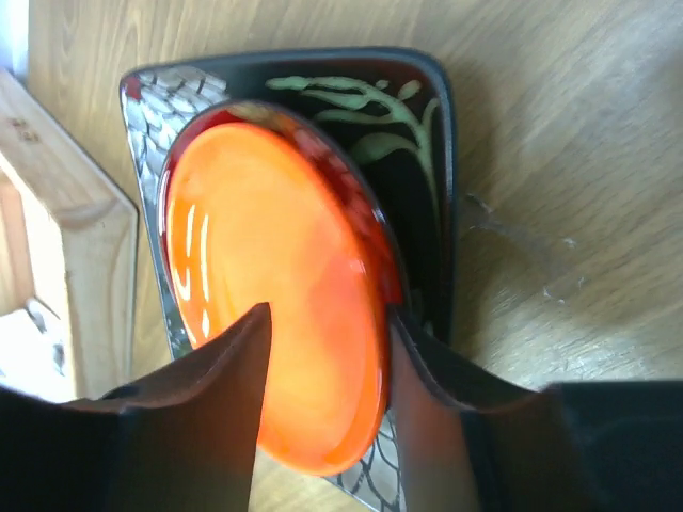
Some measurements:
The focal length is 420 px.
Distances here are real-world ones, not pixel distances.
Straight-line distance, the spot at x=328, y=488 to the spot at x=542, y=138: 23.6cm.
Of the spot at x=267, y=210 and the spot at x=542, y=138, nearest the camera position is the spot at x=542, y=138.
The 3D distance between the spot at x=269, y=95 and the spot at x=295, y=399 comes to 12.7cm.
The depth of the spot at x=153, y=338 is 36.0cm.
